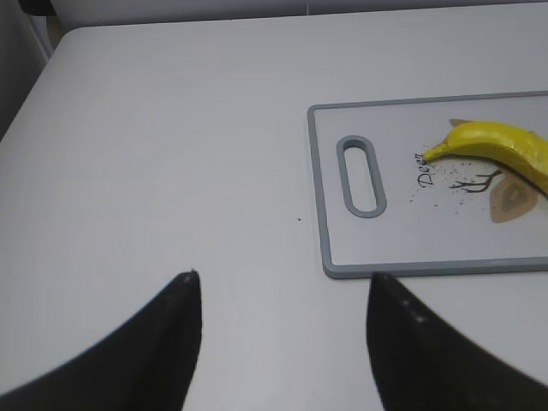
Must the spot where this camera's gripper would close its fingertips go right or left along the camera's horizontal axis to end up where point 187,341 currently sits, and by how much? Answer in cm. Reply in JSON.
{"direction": "left", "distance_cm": 2.4}

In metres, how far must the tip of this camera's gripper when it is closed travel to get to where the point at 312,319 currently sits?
0.24

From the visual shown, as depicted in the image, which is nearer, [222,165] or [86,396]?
[86,396]

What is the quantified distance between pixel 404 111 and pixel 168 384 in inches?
17.69

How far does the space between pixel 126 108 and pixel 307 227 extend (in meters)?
0.29

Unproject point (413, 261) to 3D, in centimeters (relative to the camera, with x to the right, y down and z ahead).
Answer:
(11.8, 6.0, 36.6)

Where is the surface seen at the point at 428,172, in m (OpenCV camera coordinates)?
(0.153, -0.021, 0.426)

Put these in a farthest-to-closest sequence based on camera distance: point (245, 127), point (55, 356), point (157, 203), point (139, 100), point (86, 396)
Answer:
point (139, 100) → point (245, 127) → point (157, 203) → point (55, 356) → point (86, 396)

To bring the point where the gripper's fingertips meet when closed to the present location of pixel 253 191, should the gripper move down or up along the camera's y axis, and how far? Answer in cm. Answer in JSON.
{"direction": "up", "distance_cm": 3.4}

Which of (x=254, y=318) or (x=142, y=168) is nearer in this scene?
(x=254, y=318)

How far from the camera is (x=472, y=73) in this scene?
20.82 inches

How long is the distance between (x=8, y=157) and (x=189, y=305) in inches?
18.74

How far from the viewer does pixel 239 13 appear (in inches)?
25.87

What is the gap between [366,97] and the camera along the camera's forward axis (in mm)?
513

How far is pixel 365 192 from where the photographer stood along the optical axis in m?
0.42

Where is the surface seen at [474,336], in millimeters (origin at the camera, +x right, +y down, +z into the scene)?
(154, 112, 330)

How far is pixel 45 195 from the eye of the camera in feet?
1.46

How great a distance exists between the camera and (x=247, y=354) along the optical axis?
33.1 cm

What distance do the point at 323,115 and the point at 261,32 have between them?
0.21 metres

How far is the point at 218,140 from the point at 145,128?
93mm

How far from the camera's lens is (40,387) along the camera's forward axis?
0.07m

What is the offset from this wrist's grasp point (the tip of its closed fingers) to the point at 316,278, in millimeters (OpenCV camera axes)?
(32, 43, 248)

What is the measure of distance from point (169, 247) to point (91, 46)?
38.3cm

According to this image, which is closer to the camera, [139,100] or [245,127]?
[245,127]

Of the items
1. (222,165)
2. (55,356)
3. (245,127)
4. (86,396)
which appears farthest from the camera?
(245,127)

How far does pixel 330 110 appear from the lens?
494 mm

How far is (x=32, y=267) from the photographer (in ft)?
1.28
